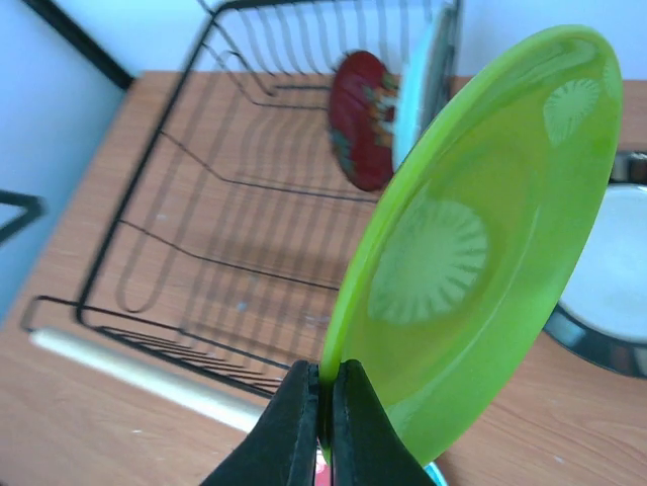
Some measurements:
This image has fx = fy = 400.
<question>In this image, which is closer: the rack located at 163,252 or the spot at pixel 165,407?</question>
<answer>The spot at pixel 165,407.</answer>
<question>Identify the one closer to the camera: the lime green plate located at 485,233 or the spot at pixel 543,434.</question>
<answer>The lime green plate located at 485,233.</answer>
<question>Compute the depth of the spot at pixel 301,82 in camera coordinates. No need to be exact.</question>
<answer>24 inches.</answer>
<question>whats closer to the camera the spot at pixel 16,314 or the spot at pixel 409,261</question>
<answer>The spot at pixel 409,261.</answer>
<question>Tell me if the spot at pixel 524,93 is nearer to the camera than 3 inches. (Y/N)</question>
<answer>N.</answer>
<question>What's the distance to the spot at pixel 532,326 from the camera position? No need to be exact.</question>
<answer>7 inches.</answer>
